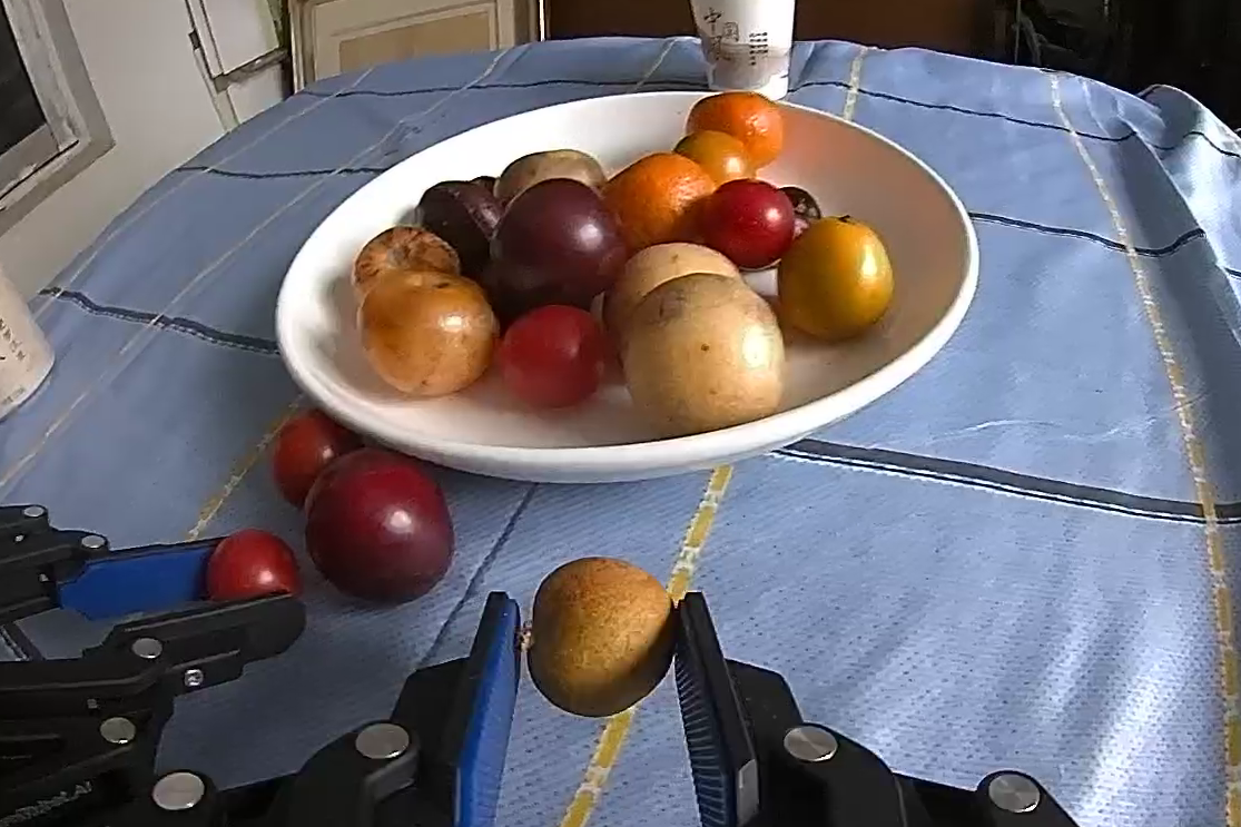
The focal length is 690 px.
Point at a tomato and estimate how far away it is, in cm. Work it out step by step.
Location: (553, 352)
Edges: (551, 305), (551, 407)
Apparent size = 407 - 305 = 102 px
Real size ≈ 3.0 cm
Distance from the camera = focal length × real size / apparent size = 690 × 3.0 / 102 = 20.3 cm
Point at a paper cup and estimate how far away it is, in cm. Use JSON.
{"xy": [739, 6], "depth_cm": 35.2}
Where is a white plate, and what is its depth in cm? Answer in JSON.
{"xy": [857, 171], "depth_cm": 26.6}
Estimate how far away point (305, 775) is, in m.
0.07
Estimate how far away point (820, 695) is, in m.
0.14
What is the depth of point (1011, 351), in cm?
21.1
